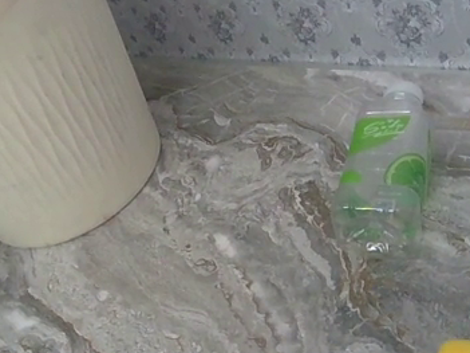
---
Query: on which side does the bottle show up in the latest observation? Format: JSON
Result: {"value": "right"}
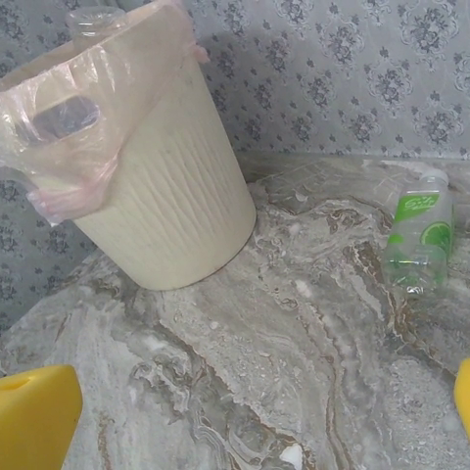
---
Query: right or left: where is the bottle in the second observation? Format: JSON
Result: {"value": "right"}
